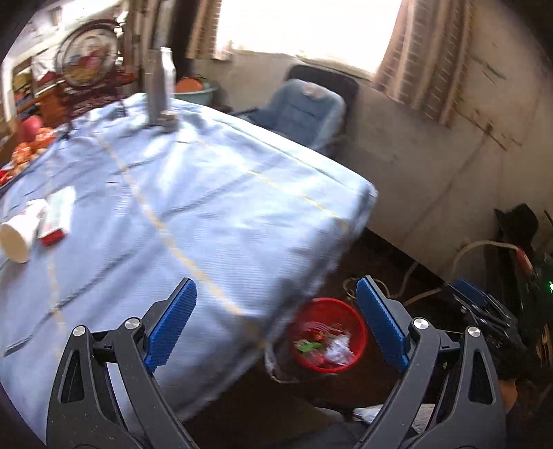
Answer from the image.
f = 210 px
For this image, is pixel x=307, y=265 less than 0.3 meters away from the camera?
Answer: Yes.
Estimate the camera's range to the metal bottle at x=159, y=84.
Answer: 0.353 meters.
How far away from the viewer does the red basket at x=328, y=340 sit?
Answer: 0.536 meters.
Looking at this photo, what's the depth of pixel x=390, y=308?
Answer: 0.080 meters.
